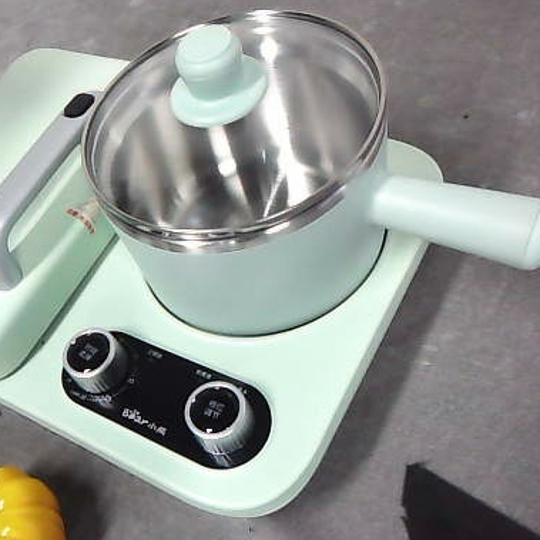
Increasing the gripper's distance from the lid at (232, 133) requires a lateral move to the left.
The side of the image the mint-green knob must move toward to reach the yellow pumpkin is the left.
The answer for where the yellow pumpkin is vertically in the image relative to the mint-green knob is down.
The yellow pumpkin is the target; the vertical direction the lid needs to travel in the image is down.
